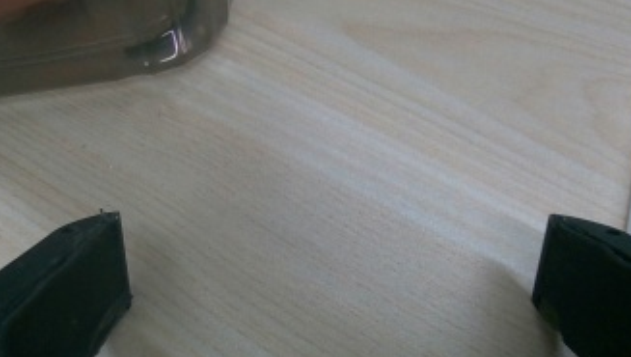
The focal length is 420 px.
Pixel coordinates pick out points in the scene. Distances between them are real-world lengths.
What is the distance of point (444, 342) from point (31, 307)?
8.1cm

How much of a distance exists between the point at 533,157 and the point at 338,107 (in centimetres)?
5.6

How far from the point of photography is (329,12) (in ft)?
0.48

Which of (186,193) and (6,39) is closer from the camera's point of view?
(186,193)

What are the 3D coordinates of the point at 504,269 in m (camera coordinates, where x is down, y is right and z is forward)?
(0.022, 0.046, 0.103)

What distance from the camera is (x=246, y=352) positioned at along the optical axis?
0.296 ft

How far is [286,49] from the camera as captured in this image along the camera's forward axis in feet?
0.45

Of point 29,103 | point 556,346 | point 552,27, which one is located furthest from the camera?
point 552,27

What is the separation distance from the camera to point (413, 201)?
111 millimetres

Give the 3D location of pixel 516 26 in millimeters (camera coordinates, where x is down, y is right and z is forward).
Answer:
(-51, 67, 146)

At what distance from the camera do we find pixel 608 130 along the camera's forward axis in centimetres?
12.6

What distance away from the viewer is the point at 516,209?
0.366 ft

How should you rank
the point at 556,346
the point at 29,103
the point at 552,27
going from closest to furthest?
the point at 556,346
the point at 29,103
the point at 552,27

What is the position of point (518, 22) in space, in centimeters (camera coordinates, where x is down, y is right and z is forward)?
(-5.2, 6.8, 14.7)

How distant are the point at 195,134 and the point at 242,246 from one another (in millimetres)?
37

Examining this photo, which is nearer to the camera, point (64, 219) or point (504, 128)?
point (64, 219)

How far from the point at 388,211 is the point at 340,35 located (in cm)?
6.4

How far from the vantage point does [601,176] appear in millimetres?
118

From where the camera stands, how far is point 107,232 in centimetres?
7.5

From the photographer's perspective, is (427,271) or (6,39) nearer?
(427,271)

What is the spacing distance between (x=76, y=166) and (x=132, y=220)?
2.4 cm

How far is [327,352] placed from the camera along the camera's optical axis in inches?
3.60

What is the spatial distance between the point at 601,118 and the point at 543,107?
16 millimetres
